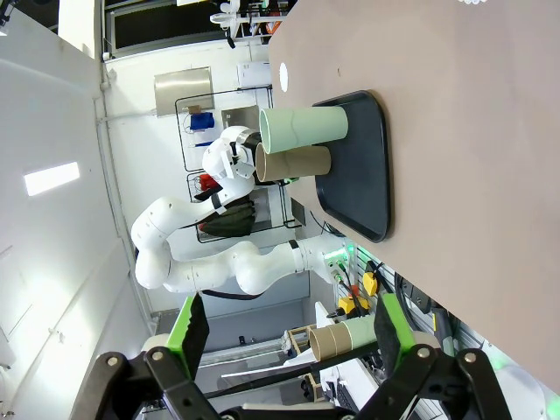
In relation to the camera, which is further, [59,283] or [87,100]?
[87,100]

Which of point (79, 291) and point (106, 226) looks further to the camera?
point (106, 226)

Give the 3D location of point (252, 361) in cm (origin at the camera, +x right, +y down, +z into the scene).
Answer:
(-36.6, 173.1, 362.4)

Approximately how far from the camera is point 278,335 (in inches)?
207.53

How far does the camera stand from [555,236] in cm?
20.5

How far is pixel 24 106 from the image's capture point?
1.753 m

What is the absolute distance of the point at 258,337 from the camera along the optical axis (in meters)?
5.198

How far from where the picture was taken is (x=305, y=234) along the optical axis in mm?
4333

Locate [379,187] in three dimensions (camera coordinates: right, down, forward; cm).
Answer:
(16.3, -5.6, 51.4)

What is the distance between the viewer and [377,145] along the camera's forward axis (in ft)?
1.607

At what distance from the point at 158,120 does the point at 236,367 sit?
3366 millimetres

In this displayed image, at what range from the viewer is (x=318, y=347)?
2.449ft

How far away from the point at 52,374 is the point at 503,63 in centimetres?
269.3

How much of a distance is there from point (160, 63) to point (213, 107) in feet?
3.227

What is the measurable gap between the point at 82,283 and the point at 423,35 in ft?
10.473

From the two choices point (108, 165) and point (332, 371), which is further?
point (108, 165)

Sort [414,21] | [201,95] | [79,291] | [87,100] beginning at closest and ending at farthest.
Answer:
[414,21], [79,291], [87,100], [201,95]

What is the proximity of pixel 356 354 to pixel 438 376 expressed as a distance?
28.78 inches

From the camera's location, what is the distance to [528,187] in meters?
0.230

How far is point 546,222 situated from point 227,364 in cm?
394.5

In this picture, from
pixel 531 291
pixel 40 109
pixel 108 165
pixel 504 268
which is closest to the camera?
pixel 531 291

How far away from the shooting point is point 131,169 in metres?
3.971

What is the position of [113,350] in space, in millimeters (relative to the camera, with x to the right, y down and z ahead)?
(-1850, 1417, 2924)
